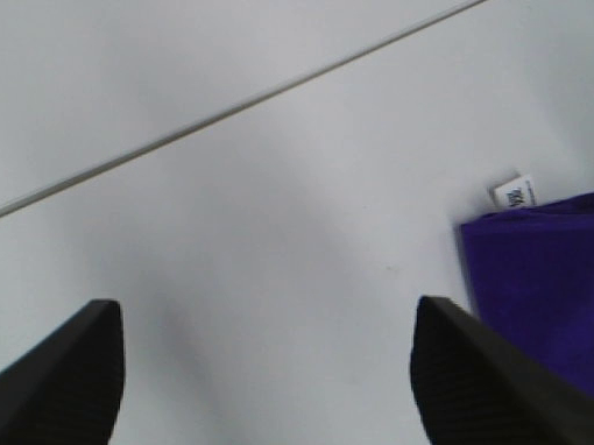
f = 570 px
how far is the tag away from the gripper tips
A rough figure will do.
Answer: 29 cm away.
